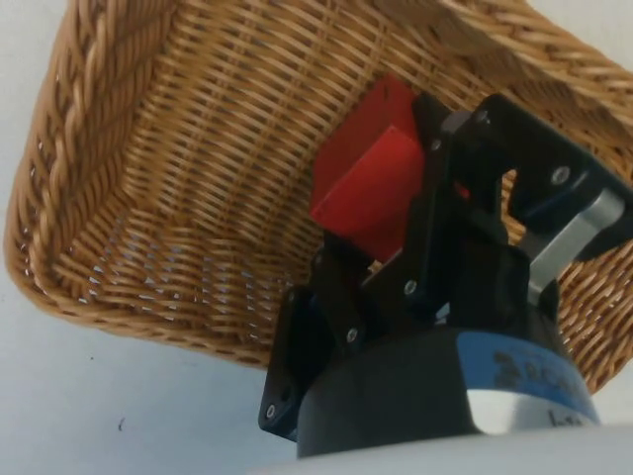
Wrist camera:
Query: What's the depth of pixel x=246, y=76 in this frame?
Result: 0.250 meters
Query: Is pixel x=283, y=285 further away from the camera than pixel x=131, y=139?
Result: Yes
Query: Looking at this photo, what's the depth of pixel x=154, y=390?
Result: 0.394 meters
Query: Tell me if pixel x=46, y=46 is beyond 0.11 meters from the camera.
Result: Yes
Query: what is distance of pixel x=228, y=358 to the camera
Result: 0.279 meters
